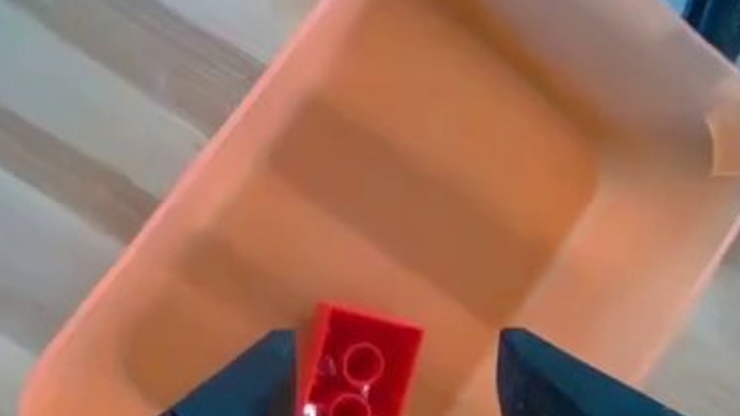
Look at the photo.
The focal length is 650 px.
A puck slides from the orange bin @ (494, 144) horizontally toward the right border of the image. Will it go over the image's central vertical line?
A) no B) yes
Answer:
A) no
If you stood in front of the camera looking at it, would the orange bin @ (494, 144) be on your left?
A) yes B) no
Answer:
A) yes
